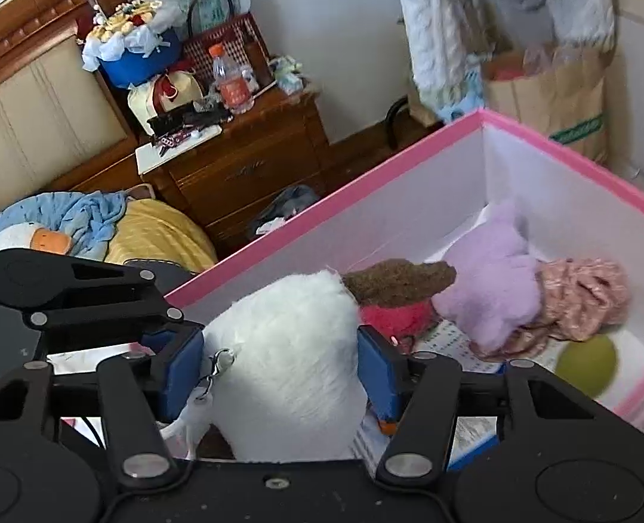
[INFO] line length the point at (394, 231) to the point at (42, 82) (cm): 104
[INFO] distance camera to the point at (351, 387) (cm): 15
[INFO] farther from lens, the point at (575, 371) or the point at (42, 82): point at (42, 82)
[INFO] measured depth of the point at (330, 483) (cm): 6
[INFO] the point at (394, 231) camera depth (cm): 31
